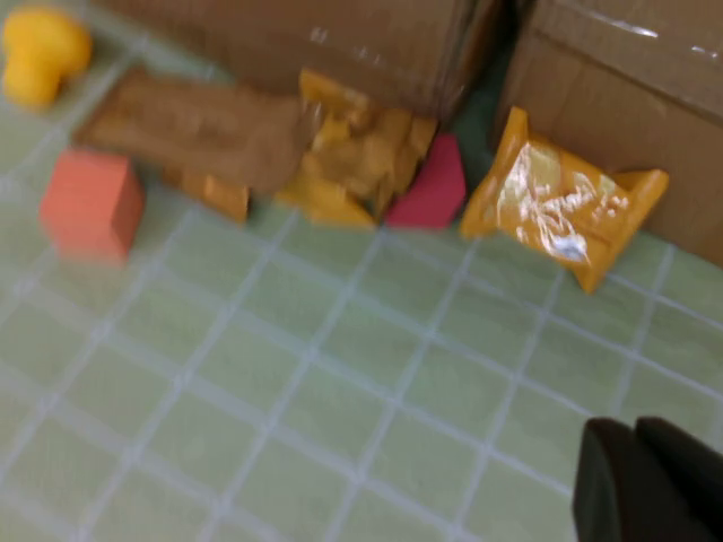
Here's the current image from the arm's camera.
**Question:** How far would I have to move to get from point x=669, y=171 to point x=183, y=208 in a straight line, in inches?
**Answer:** I'd say 10.0 inches.

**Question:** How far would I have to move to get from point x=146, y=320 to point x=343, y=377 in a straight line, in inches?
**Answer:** I'd say 4.2 inches.

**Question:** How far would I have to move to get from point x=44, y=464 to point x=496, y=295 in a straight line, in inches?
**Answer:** I'd say 9.4 inches.

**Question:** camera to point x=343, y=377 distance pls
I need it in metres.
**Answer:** I'd say 0.345 metres.

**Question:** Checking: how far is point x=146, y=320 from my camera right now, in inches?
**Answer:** The depth is 13.9 inches.

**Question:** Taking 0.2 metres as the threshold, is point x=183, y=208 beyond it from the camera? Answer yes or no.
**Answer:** Yes.

